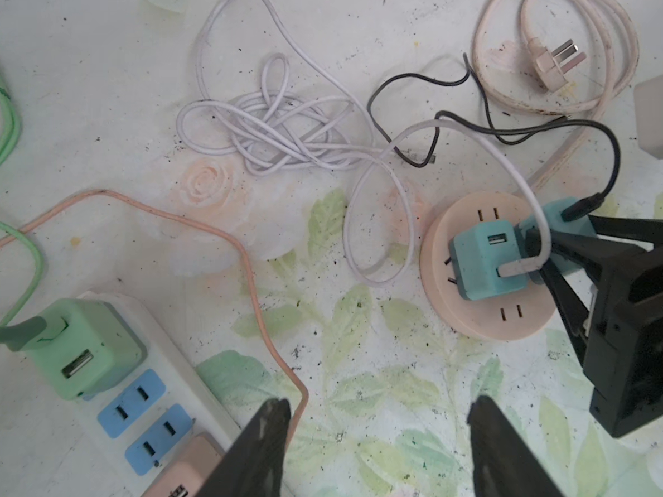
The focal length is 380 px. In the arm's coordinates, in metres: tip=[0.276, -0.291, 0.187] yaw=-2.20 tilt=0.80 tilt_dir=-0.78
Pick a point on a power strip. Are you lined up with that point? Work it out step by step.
Power strip: at (187, 395)
Where the gripper would land if it went straight down: (336, 372)
Gap right in the image ≈ -0.087 m
Gap up in the image ≈ -0.009 m
Image right, in the arm's axes = (cos(yaw), sin(yaw)) = (cos(-2.20), sin(-2.20)) = (-0.589, -0.808)
Image up, in the arm's axes = (-sin(yaw), cos(yaw)) = (0.808, -0.589)
Move = gap right × image right + gap up × image up = -0.087 × (-0.589, -0.808) + (-0.009) × (0.808, -0.589) = (0.044, 0.076) m
Target = tip + move = (0.276, -0.291) + (0.044, 0.076) = (0.320, -0.215) m
Length of the move = √(0.044² + 0.076²) = 0.088 m
Lined up (within 0.02 m)? 0.088 ≥ 0.02, so no
